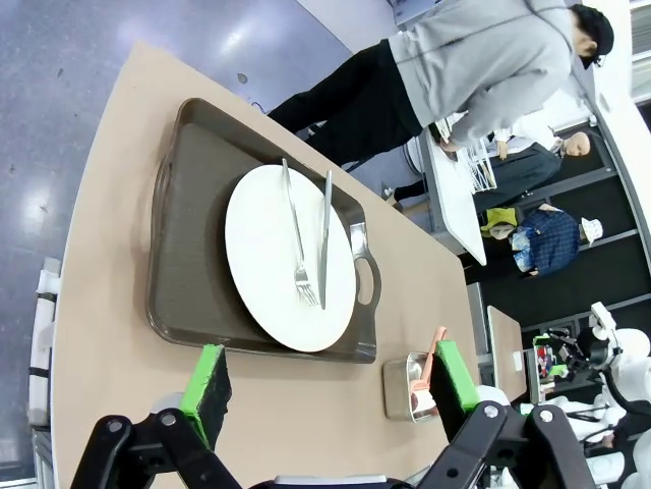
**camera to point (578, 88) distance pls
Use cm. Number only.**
340.1

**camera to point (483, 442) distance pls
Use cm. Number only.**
8.1

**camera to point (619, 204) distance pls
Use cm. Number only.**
357.3

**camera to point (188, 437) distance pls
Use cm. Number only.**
8.9

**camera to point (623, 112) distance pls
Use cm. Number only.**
298.5

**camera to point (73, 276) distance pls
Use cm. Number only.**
26.9

